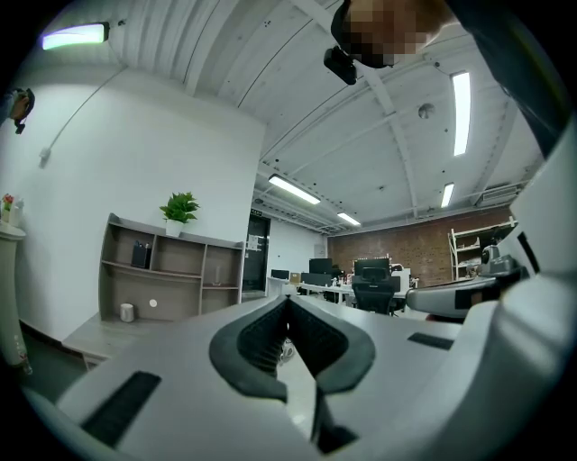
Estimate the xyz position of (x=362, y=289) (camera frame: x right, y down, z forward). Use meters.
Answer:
(0.936, 0.751, 1.514)

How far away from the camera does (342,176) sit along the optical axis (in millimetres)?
2485

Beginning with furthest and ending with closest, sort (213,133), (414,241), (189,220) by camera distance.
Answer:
(414,241)
(213,133)
(189,220)

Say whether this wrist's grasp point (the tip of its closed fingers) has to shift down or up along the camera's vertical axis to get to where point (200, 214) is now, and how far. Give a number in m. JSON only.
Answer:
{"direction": "up", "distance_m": 0.166}

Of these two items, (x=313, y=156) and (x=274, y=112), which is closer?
(x=274, y=112)

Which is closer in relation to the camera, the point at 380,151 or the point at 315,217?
the point at 380,151

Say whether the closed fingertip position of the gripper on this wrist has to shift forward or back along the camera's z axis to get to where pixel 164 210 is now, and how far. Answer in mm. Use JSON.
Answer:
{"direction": "forward", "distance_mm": 540}

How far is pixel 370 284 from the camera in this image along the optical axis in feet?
4.697

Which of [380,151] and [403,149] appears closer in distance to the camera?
[403,149]

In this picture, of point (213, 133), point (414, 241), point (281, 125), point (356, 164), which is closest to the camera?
point (213, 133)

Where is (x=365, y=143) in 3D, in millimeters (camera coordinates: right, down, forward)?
(1144, -1294, 1665)

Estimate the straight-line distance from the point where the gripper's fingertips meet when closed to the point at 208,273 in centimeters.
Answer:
98.2

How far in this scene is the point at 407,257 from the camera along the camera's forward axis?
3.649 m

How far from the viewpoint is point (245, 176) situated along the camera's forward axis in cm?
118.6

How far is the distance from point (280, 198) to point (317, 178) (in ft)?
3.601

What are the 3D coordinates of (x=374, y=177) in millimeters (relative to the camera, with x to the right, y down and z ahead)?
(1733, -1061, 2379)

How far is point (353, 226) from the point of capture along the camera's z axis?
16.783 ft

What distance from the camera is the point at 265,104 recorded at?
4.096 ft

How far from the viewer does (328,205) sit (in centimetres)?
349.6

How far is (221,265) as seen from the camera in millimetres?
936

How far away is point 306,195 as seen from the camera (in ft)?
8.069

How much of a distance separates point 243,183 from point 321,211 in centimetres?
325.4

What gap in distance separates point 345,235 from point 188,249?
556.6 centimetres

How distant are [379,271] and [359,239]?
4023 mm

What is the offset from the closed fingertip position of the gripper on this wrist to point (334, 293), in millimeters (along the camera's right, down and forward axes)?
(1044, 1412, 2795)

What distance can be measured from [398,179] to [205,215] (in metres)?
3.345

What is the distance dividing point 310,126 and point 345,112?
483 mm
